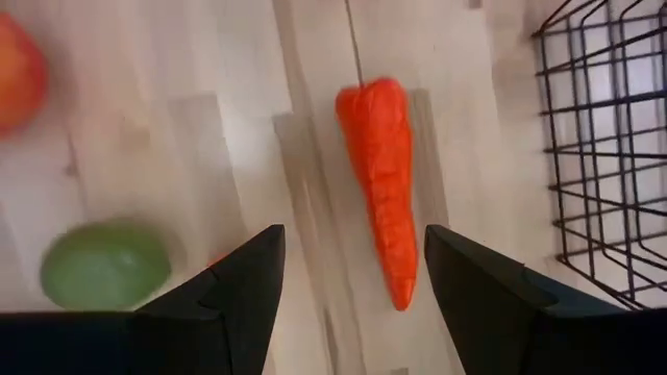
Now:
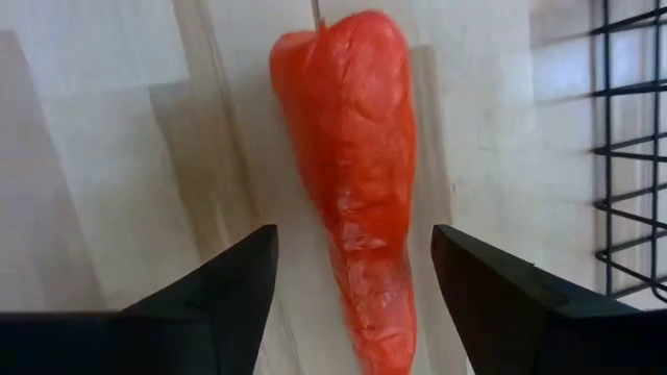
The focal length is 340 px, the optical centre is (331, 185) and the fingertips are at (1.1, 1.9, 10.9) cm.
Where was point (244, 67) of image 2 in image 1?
[321, 104]
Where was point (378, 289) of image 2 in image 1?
[395, 237]
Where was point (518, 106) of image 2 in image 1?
[487, 121]
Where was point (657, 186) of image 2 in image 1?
[597, 176]
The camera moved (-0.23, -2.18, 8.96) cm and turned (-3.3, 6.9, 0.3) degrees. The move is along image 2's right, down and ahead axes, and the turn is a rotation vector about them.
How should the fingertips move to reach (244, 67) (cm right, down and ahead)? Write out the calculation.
Same point in image 1: (321, 104)
Lens distortion: small
Without the rotation = (321, 104) rotated by (3.3, -6.9, -0.3) degrees = (279, 82)
Parallax in x = 279 - 244 = 35 px
Pixels from centre = 279 - 331 = -52 px
Depth = (focal length * move right - pixels from centre * move ahead) / parallax = (340 * (-0.23) - (-52) * 8.96) / 35 = (-78.2 - (-465.92)) / 35 = 387.72 / 35 = 11.1 cm
Right of the camera = (x - centre x) * depth / focal length = (244 - 331) * 11.1 / 340 = -2.8 cm
Down from the camera = (y - centre y) * depth / focal length = (67 - 185) * 11.1 / 340 = -3.9 cm
Offset = (right, down, depth) - fingertips = (-2.8, -3.9, 11.1) - (1.1, 1.9, 10.9) = (-3.9, -5.8, 0.2) cm
Would closing now pinch that exact spot? no
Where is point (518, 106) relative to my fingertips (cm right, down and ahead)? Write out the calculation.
Same point in image 1: (487, 121)
Lens distortion: small
Without the rotation = (487, 121) rotated by (3.3, -6.9, -0.3) degrees = (441, 103)
Parallax in x = 441 - 518 = -77 px
Pixels from centre = 441 - 331 = 110 px
Depth = (focal length * move right - pixels from centre * move ahead) / parallax = (340 * (-0.23) - 110 * 8.96) / (-77) = (-78.2 - 985.6) / (-77) = -1063.8 / (-77) = 13.8 cm
Right of the camera = (x - centre x) * depth / focal length = (518 - 331) * 13.8 / 340 = 7.6 cm
Down from the camera = (y - centre y) * depth / focal length = (106 - 185) * 13.8 / 340 = -3.2 cm
Offset = (right, down, depth) - fingertips = (7.6, -3.2, 13.8) - (1.1, 1.9, 10.9) = (6.5, -5.1, 2.9) cm
Would closing now pinch that exact spot? no
